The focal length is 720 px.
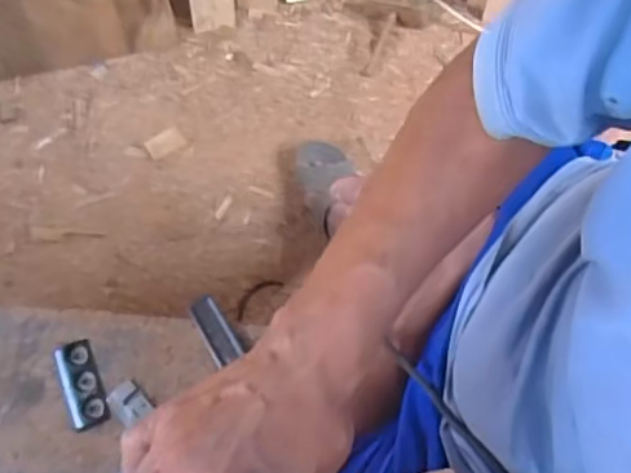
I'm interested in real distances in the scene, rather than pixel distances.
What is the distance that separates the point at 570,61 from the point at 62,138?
125.6 centimetres

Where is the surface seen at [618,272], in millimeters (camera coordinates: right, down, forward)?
(153, 18, 364)

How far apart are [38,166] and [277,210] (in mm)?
469

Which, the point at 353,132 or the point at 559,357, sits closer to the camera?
the point at 559,357

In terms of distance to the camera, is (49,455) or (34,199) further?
(34,199)

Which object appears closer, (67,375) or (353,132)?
(67,375)

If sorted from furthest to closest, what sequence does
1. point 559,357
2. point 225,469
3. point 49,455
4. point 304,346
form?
1. point 49,455
2. point 559,357
3. point 304,346
4. point 225,469

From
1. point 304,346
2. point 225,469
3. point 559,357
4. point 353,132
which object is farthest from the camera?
point 353,132

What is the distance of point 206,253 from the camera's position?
4.458 ft

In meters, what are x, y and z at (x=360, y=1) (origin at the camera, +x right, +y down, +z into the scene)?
(0.095, -0.501, 1.531)

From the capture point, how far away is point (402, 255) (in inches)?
14.90

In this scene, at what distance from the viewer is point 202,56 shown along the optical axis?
1500 millimetres

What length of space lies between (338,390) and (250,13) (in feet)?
4.164

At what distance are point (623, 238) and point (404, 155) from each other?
122 mm

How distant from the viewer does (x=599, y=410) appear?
382mm

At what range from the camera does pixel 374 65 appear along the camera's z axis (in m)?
1.467

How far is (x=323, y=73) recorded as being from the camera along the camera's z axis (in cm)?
146.8

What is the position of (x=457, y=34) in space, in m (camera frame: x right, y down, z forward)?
(0.295, -0.423, 1.500)

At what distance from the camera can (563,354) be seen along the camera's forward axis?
1.407 ft

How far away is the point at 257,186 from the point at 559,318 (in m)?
0.978

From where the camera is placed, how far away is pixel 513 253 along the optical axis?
0.547 metres

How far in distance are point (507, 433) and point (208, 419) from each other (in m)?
0.210

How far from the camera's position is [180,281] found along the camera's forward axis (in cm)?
134.0
